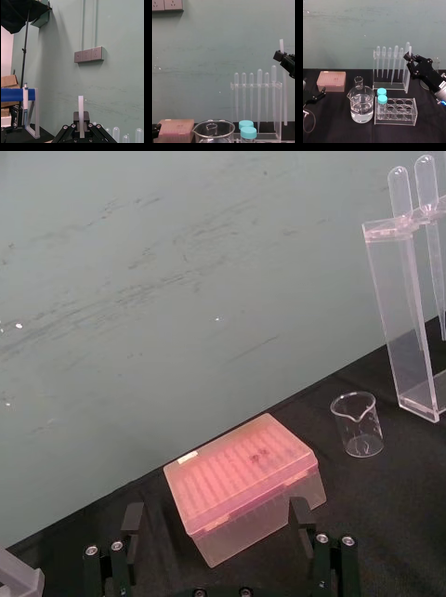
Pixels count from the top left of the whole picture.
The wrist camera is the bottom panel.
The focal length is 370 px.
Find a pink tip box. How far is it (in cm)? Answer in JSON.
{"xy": [244, 487], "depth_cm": 28.5}
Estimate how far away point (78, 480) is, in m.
0.68
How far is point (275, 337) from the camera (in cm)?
70.8
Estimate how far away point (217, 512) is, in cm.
27.6
